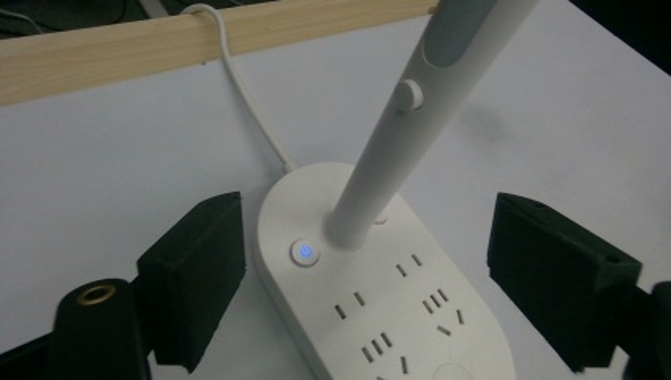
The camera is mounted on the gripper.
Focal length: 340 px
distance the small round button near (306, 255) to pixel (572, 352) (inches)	5.1
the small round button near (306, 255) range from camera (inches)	7.3
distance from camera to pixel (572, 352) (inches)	2.9
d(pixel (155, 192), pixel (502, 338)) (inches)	8.9
